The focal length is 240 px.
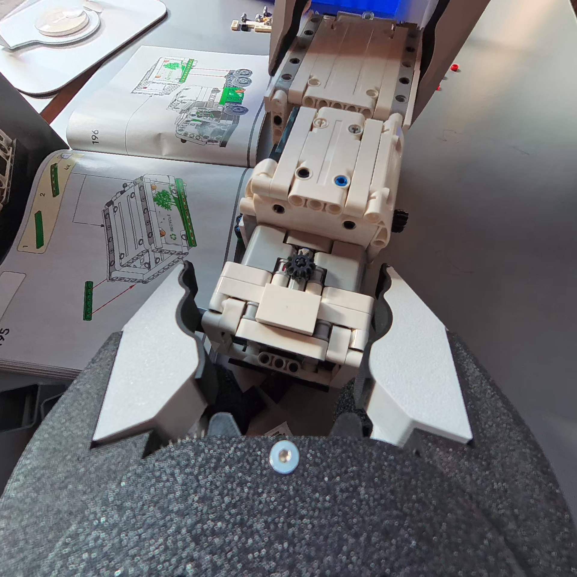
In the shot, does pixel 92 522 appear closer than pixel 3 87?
Yes

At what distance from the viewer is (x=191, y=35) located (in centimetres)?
31.6

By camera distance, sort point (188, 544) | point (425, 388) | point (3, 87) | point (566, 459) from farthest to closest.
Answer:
1. point (3, 87)
2. point (566, 459)
3. point (425, 388)
4. point (188, 544)

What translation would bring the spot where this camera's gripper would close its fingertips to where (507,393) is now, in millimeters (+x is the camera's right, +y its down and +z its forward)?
(146, 85, 9)

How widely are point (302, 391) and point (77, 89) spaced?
0.401m

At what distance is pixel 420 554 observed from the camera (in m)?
0.038

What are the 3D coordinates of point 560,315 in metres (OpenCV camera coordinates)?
(0.204, 0.020, 0.182)

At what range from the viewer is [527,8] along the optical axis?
34.6 cm

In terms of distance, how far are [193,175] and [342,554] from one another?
0.241 metres

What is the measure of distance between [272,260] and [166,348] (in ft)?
0.192

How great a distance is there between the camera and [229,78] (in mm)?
275

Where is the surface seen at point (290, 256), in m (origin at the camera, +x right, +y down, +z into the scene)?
(0.001, -0.014, 0.108)

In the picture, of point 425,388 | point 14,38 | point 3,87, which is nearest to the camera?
point 425,388

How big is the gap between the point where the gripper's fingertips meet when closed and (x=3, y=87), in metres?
0.257

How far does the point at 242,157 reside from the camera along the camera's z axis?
0.722ft

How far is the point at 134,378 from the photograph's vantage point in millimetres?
69

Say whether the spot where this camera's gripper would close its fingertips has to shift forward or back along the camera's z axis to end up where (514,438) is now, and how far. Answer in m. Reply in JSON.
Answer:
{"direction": "back", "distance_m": 0.096}

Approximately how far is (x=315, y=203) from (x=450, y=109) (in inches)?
11.14

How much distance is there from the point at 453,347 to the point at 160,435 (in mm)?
90

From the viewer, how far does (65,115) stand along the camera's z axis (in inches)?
10.14

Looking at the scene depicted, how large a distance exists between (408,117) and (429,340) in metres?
0.115

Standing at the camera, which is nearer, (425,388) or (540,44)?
(425,388)

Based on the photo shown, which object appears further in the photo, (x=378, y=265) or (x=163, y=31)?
(x=163, y=31)

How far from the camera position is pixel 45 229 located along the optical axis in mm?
196

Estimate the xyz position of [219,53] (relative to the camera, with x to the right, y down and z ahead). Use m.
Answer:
(-0.086, -0.290, 0.299)

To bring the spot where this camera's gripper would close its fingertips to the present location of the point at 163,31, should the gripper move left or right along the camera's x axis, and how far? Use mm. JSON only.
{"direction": "left", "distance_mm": 164}

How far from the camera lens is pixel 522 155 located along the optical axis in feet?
0.792
